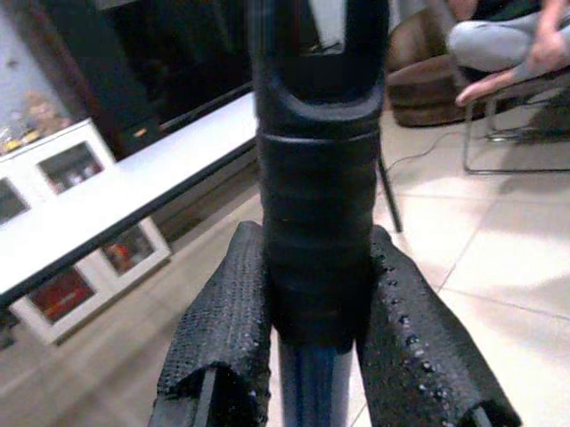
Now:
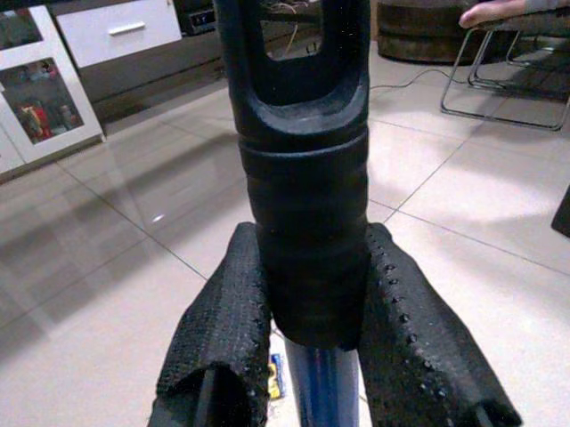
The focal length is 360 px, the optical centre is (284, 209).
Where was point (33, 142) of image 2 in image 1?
[119, 274]
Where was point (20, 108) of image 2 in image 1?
[108, 247]
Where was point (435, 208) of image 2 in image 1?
[477, 279]
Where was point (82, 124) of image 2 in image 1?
[154, 249]
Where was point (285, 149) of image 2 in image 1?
on the gripper
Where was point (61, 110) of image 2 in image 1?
[138, 242]
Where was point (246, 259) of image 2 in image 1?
on the gripper
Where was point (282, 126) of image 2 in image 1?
moved
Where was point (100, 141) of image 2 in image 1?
[169, 261]
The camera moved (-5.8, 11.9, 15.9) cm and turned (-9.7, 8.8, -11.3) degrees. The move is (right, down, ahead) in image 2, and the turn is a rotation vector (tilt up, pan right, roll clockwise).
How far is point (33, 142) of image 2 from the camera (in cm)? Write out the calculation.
Same point in image 1: (119, 274)
Lens distortion: small
Without the rotation = (119, 274) rotated by (9.7, -8.8, 11.3) degrees = (44, 174)
Parallax in y = 174 - 142 = 32 px
Pixels from centre = 174 - 209 = -35 px
Depth = (focal length * move down - pixels from centre * move ahead) / parallax = (360 * 11.9 - (-35) * 15.9) / 32 = (4284 - (-556.5)) / 32 = 4840.5 / 32 = 151.3 cm
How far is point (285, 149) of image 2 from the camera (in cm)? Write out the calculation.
Same point in image 1: it moves with the camera, so can't triangulate
Depth ~ 6.1 cm
